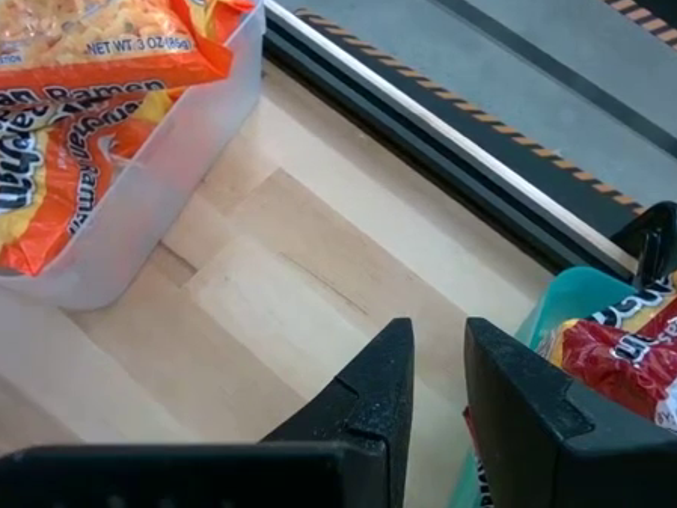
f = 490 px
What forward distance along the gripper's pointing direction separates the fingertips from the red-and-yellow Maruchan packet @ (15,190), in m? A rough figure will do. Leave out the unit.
0.09
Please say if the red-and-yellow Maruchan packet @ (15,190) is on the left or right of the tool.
left
